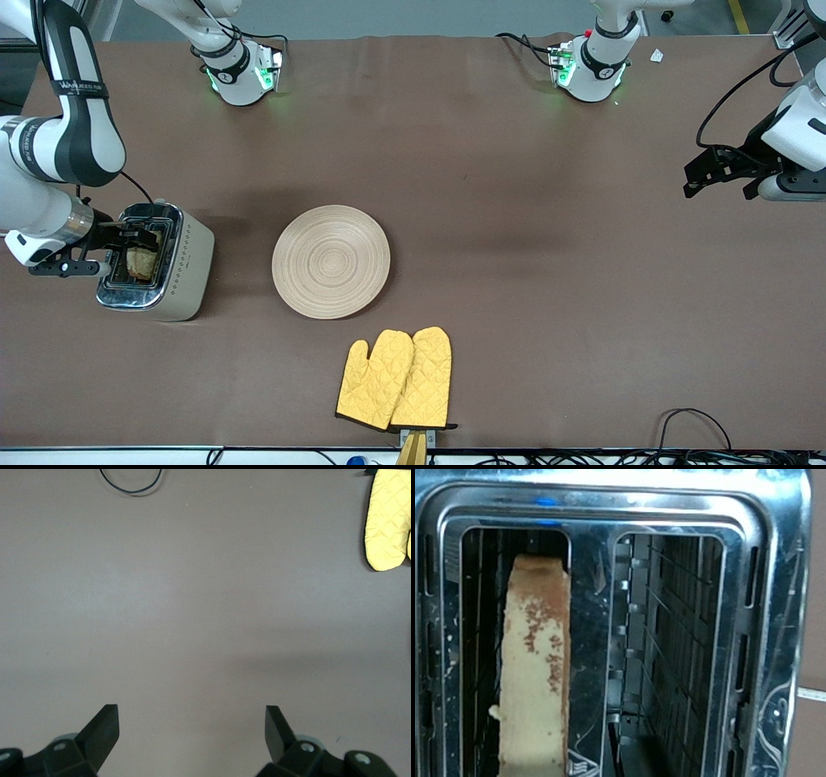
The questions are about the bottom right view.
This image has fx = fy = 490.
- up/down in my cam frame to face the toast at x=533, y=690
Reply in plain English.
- Nudge it up.
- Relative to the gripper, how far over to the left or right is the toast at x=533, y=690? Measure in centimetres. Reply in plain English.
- It comes to 0.4 cm right.
